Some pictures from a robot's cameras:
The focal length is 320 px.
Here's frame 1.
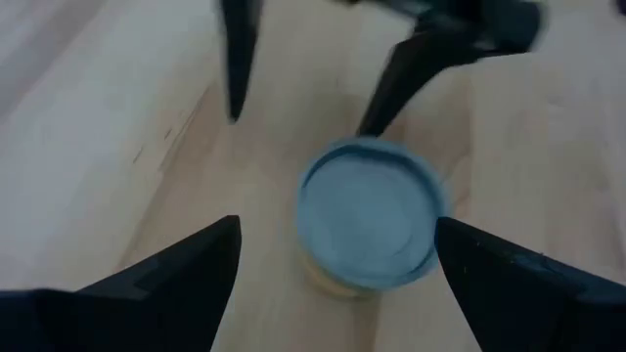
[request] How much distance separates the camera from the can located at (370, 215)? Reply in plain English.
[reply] The camera is 13.2 centimeters from the can located at (370, 215).
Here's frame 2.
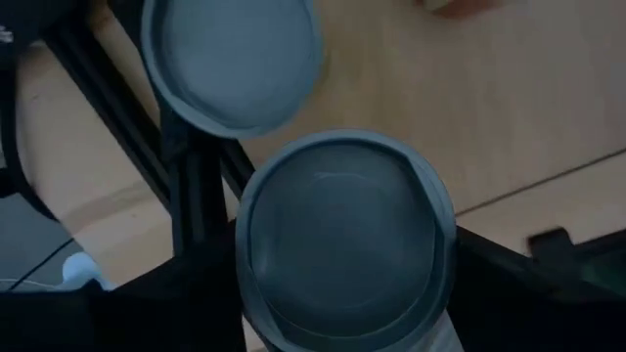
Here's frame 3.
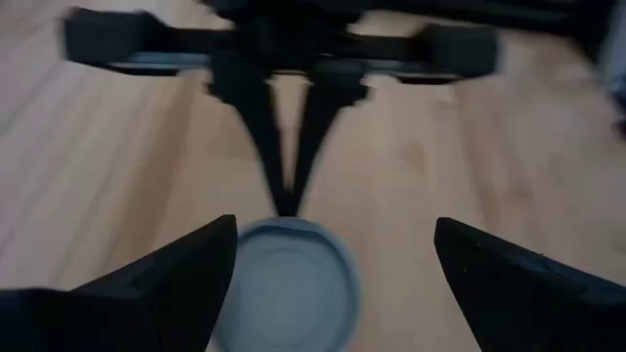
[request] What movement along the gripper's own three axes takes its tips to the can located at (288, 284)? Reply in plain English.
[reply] 2.1 centimeters left, 3.3 centimeters down and 1.5 centimeters forward, relative to the hand.
